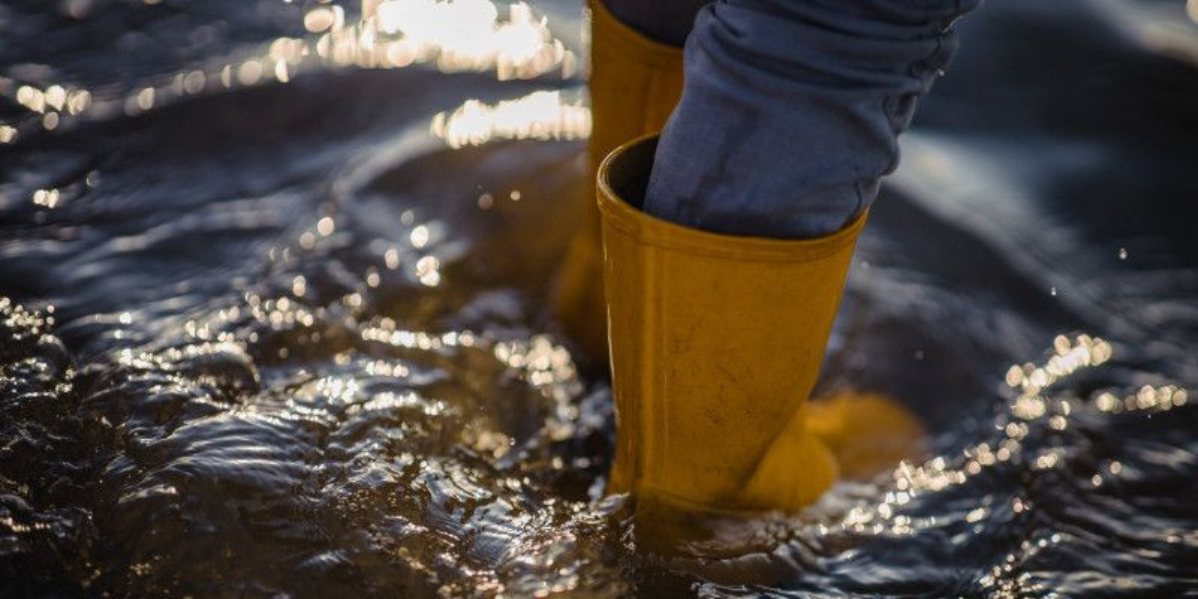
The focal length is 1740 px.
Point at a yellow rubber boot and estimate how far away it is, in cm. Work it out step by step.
Pixel: (715, 351)
Edge pixels: (655, 138), (753, 506)
Apparent size = √((753 - 655)² + (506 - 138)²) = 381 px
Actual size ≈ 21.6 cm
Depth = focal length × actual size / apparent size = 1740 × 21.6 / 381 = 98.6 cm
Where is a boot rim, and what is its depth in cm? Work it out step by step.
Pixel: (686, 238)
Edge pixels: (596, 184), (851, 244)
Apparent size = √((851 - 596)² + (244 - 184)²) = 262 px
Actual size ≈ 14.1 cm
Depth = focal length × actual size / apparent size = 1740 × 14.1 / 262 = 93.6 cm
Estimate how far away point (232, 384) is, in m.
1.110
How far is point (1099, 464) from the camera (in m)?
1.161
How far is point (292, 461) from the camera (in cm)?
102.0
